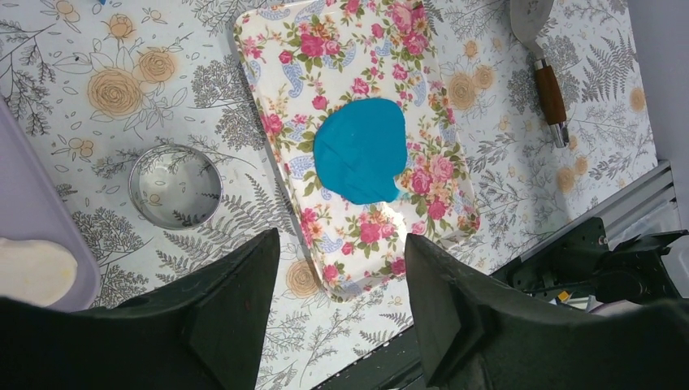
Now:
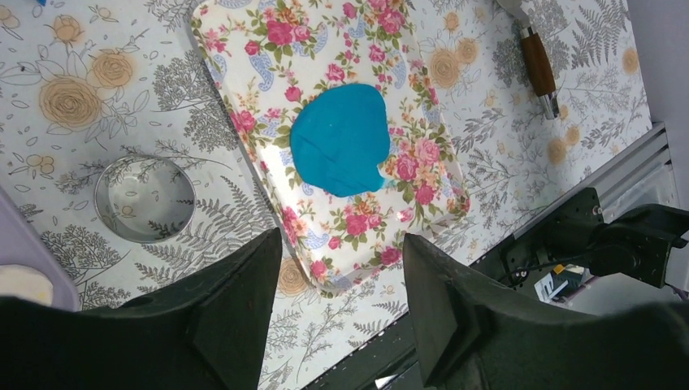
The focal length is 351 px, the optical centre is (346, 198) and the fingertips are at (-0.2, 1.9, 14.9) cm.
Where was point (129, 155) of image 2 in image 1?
[162, 146]
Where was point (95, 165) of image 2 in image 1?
[130, 153]
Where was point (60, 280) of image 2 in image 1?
[85, 260]
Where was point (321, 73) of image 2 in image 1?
[347, 86]
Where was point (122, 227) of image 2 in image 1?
[148, 214]
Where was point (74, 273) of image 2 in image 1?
[98, 254]
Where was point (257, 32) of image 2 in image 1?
[292, 43]
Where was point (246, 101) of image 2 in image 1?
[276, 106]
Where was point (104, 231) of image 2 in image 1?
[131, 216]
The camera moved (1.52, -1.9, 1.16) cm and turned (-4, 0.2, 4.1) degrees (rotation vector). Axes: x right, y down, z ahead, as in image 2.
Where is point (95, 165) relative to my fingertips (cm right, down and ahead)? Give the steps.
Match in image 1: (130, 153)
Lens distortion: small
Corrected for the turn = (130, 153) rotated by (4, -0.2, -4.1) degrees = (123, 144)
Parallax in x = 123 - 95 = 28 px
Pixels from centre = 123 - 346 = -223 px
Depth = (focal length * move right - pixels from centre * move ahead) / parallax = (351 * 1.52 - (-223) * 1.16) / 28 = (533.52 - (-258.68)) / 28 = 792.2 / 28 = 28.3 cm
Right of the camera ~ -20.5 cm
Down from the camera ~ -2.7 cm
From the fingertips = (right, down, depth) - fingertips = (-20.5, -2.7, 28.3) - (-0.2, 1.9, 14.9) = (-20.3, -4.6, 13.4) cm
Would closing now pinch that exact spot? no
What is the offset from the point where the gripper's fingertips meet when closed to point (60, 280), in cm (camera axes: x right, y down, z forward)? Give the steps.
Match in image 1: (85, 260)
Lens distortion: small
Corrected for the turn = (85, 260) rotated by (4, -0.2, -4.1) degrees = (90, 253)
Parallax in x = 90 - 60 = 30 px
Pixels from centre = 90 - 346 = -256 px
Depth = (focal length * move right - pixels from centre * move ahead) / parallax = (351 * 1.52 - (-256) * 1.16) / 30 = (533.52 - (-296.96)) / 30 = 830.48 / 30 = 27.7 cm
Right of the camera ~ -22.9 cm
Down from the camera ~ 6.6 cm
From the fingertips = (right, down, depth) - fingertips = (-22.9, 6.6, 27.7) - (-0.2, 1.9, 14.9) = (-22.7, 4.7, 12.8) cm
Would closing now pinch that exact spot? no
